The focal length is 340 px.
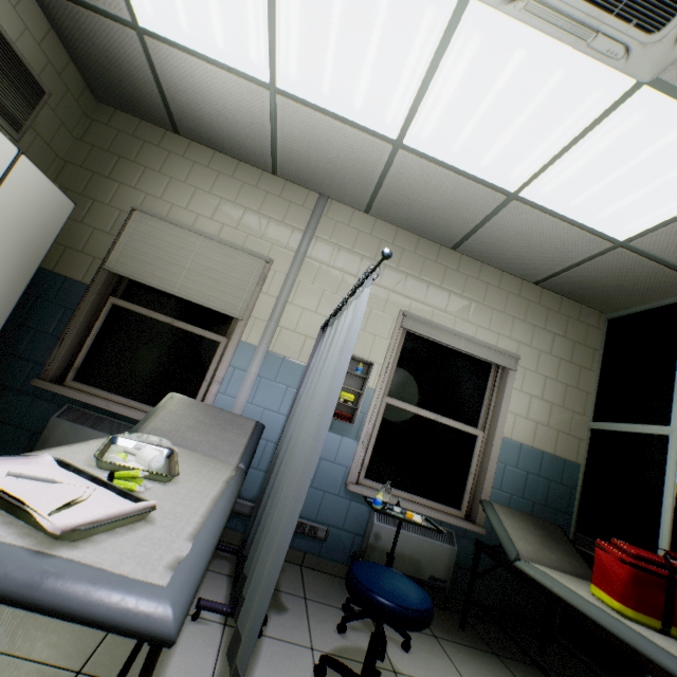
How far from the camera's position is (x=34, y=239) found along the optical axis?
2.44 meters

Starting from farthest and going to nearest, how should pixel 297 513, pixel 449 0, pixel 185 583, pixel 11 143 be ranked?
pixel 11 143 > pixel 449 0 > pixel 297 513 > pixel 185 583

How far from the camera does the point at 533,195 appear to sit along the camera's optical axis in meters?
2.61

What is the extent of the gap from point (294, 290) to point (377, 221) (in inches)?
45.8

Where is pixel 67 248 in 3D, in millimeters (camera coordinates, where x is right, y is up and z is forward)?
(-2394, 798, 2986)

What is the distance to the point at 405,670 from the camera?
197cm

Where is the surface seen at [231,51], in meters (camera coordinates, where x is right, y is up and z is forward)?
(-0.73, 1.96, 2.31)

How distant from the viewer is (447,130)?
2334 millimetres

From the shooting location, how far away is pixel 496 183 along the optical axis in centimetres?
262

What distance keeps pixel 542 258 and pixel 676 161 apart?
1.28 m

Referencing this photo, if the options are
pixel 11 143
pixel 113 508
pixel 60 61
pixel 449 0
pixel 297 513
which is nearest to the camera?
pixel 113 508

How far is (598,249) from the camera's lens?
291 centimetres

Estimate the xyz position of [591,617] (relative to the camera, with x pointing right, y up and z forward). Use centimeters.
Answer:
(136, -150, 182)

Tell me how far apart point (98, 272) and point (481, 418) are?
12.8 ft

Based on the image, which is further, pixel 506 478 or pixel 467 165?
pixel 506 478

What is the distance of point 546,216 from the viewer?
2.76m

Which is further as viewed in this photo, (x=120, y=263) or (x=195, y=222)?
(x=195, y=222)

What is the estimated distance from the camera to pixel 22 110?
2.62 meters

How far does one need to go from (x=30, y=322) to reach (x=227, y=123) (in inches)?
93.6

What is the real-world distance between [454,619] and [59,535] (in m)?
3.22

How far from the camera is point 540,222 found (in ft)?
9.34

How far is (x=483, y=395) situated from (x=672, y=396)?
1490 millimetres
